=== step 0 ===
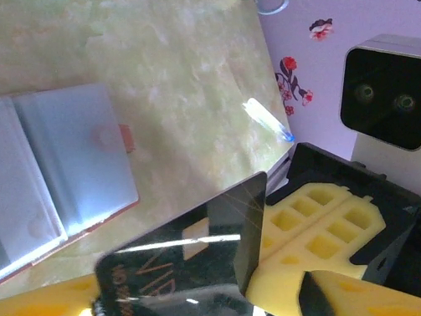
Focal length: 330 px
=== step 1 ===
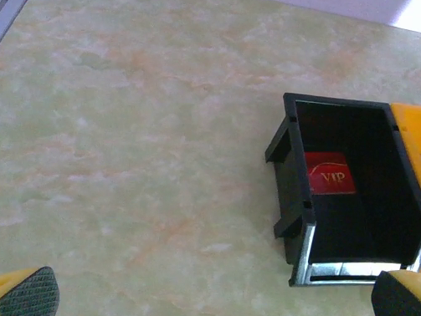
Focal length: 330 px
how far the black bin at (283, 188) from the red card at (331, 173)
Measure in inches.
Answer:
Around 3.0 inches, point to point.
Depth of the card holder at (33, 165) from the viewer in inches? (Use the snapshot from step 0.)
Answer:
It's about 8.0 inches away.
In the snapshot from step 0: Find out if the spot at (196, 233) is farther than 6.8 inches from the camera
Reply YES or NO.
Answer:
NO.
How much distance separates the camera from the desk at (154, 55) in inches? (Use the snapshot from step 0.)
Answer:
13.3 inches or so.
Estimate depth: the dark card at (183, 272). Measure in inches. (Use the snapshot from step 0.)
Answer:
Somewhere near 3.4 inches.
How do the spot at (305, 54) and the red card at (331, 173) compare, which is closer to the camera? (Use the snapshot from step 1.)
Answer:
The closer one is the red card at (331, 173).
